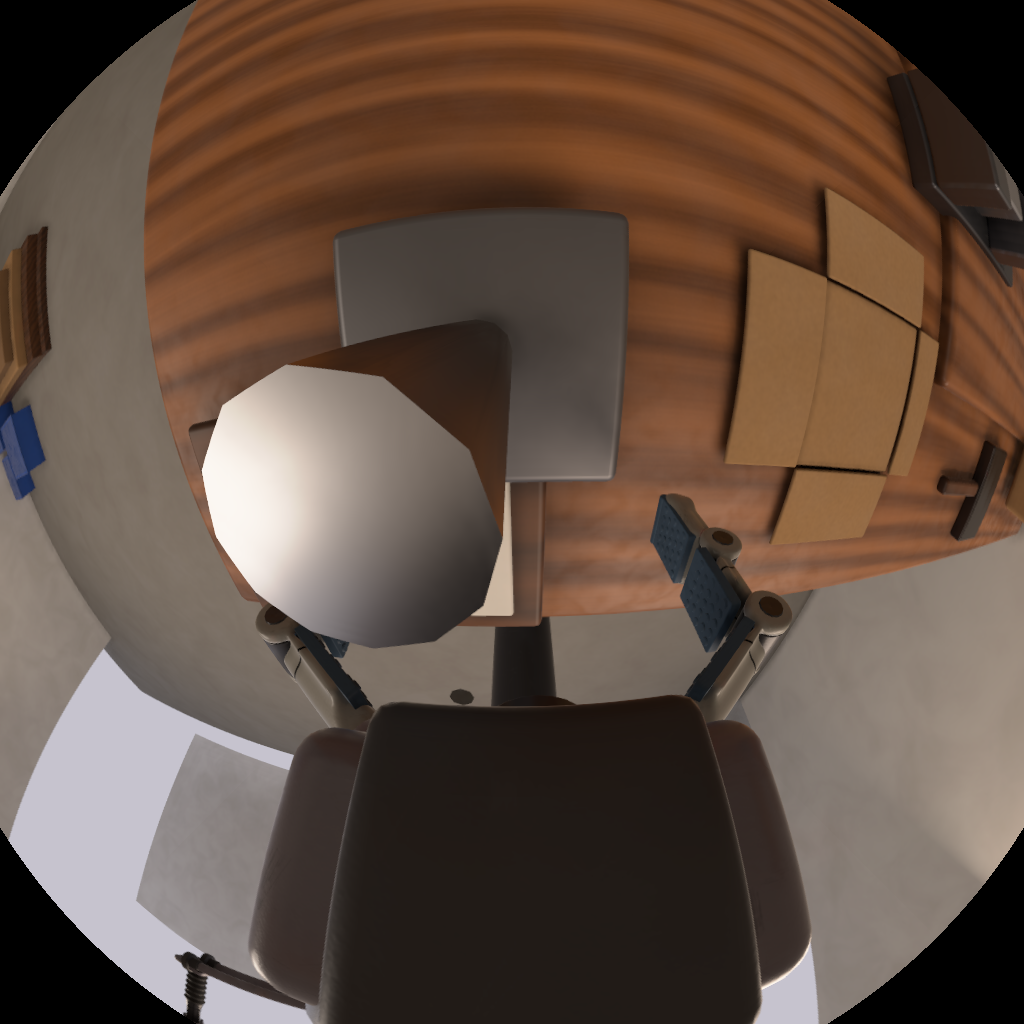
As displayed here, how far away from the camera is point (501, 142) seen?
121 millimetres

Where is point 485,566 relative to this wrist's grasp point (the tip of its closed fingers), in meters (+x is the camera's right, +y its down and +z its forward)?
(-0.006, 0.001, -0.114)

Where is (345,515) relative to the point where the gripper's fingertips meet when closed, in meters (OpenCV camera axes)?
(-0.016, -0.002, -0.116)

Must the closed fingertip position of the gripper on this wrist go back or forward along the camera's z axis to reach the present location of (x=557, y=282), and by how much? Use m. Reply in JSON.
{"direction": "back", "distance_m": 0.023}

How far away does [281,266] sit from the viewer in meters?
0.15

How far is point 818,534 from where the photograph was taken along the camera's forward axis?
0.24m

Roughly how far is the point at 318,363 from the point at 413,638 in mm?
24

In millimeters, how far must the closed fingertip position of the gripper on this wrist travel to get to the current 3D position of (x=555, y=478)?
31

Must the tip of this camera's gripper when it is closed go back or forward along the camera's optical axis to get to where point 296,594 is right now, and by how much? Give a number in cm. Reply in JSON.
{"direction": "back", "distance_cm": 11.2}

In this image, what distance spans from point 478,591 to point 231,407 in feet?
0.08

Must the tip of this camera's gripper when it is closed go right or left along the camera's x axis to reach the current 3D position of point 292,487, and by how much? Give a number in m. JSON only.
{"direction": "left", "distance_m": 0.020}

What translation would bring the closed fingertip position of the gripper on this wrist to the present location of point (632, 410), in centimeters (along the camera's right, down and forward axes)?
(6.8, -6.3, 6.3)

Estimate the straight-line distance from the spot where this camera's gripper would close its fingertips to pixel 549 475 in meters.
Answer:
0.03

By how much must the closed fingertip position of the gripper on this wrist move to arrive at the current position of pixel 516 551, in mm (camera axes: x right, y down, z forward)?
(-1, 21, 77)

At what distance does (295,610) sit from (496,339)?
0.243 feet

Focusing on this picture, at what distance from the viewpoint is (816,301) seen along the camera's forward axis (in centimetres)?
14.5

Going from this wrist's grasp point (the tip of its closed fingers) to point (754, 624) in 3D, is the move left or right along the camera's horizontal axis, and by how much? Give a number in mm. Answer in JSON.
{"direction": "right", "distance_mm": 59}

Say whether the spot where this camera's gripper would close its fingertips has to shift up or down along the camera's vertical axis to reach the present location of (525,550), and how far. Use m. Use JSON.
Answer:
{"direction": "down", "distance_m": 0.020}

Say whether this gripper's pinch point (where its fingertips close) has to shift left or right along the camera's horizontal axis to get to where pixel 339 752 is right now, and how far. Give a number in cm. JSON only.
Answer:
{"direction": "left", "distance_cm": 2.9}

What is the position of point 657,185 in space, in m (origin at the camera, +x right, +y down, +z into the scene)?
(0.080, -0.180, 0.130)
